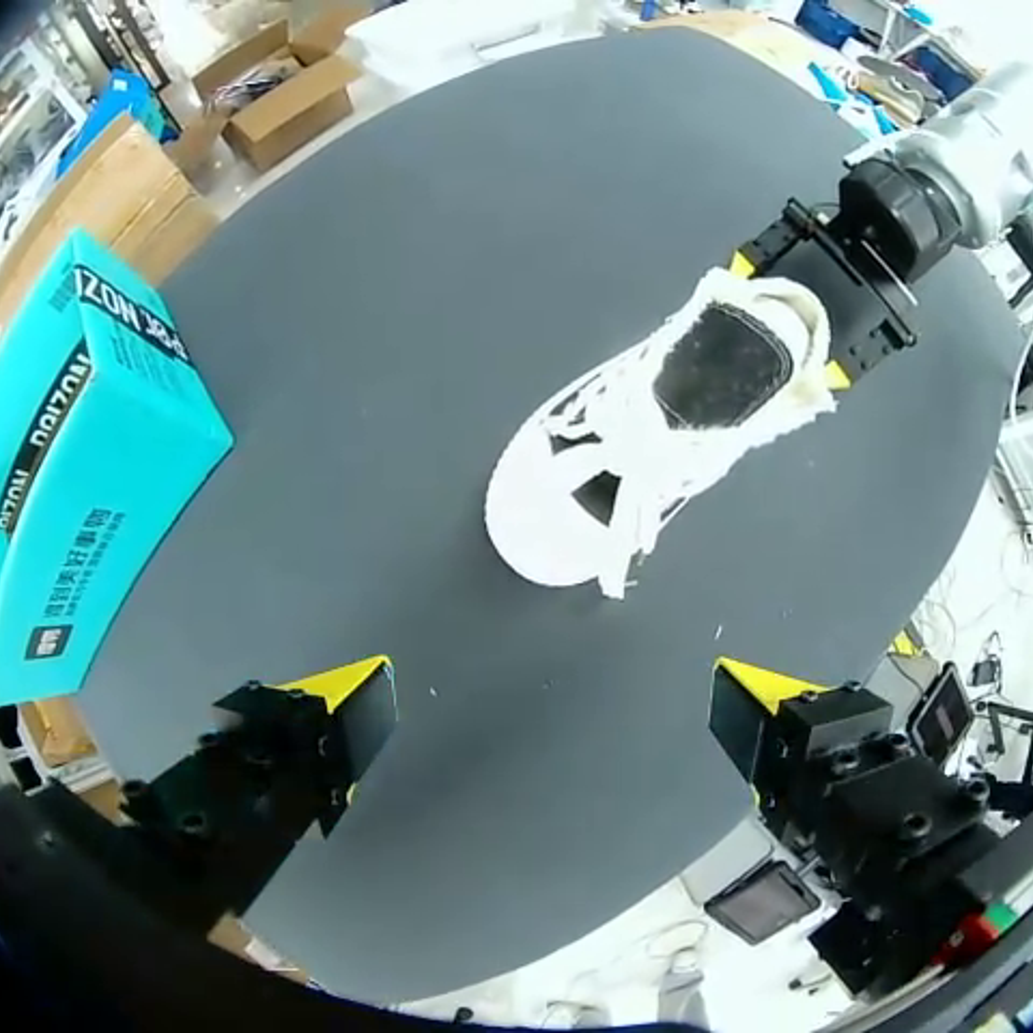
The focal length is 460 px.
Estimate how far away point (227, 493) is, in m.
0.266
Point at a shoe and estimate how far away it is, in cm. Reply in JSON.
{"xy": [640, 435], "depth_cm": 19.8}
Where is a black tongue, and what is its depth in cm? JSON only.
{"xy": [730, 364], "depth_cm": 19.4}
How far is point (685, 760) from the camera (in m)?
0.260
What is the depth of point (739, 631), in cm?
27.1
